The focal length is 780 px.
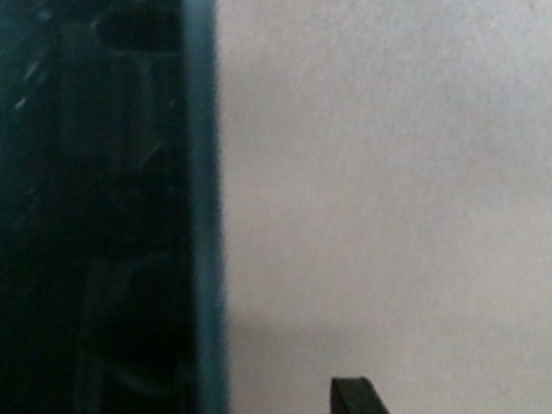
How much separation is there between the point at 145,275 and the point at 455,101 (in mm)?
89

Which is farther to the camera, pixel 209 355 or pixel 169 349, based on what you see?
pixel 169 349

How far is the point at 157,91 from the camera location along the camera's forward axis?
19.3cm

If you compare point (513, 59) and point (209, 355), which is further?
point (513, 59)

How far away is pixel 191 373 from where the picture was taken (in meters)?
0.206

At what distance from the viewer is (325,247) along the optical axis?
204 millimetres

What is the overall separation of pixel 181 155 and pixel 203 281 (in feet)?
0.155

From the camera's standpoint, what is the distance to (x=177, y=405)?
20.8cm

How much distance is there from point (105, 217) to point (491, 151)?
0.098 metres

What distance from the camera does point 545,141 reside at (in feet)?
0.656

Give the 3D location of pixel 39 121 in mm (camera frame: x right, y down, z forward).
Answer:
(-61, -22, 194)

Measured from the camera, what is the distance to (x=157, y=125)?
0.195m

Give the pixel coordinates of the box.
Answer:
(183,131)

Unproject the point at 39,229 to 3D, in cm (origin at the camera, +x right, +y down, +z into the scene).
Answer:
(-6.2, 0.6, 20.0)

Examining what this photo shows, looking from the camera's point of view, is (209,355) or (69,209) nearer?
(209,355)

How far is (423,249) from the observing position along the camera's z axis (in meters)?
0.205

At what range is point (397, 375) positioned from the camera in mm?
211
